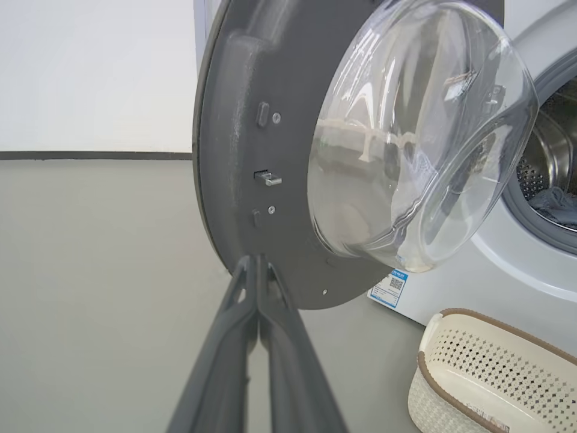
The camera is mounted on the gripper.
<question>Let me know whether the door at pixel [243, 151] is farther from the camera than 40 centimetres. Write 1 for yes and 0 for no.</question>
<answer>0</answer>
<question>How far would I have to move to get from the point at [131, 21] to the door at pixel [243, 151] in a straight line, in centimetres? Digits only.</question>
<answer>139.4</answer>
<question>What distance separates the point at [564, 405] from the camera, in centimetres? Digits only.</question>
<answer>51.3</answer>
